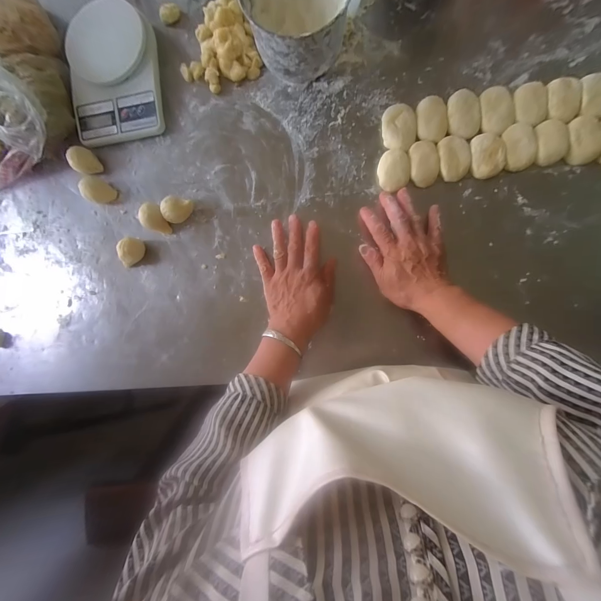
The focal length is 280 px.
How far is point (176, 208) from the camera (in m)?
0.438
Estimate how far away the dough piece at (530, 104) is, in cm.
40.9
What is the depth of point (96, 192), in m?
0.464
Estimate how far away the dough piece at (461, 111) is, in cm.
41.7
